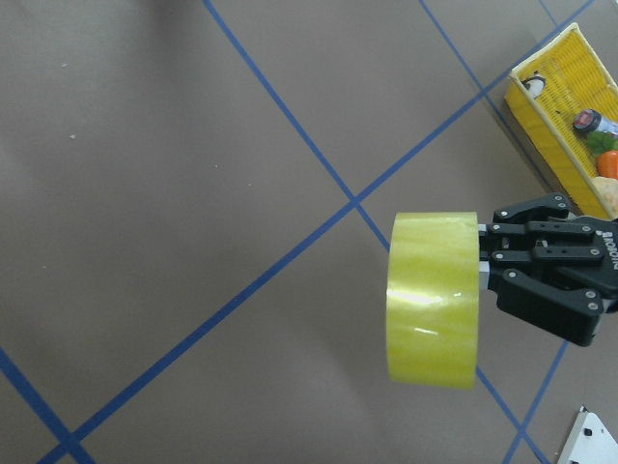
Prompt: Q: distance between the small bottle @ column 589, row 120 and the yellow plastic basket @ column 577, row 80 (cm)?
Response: 8.2 cm

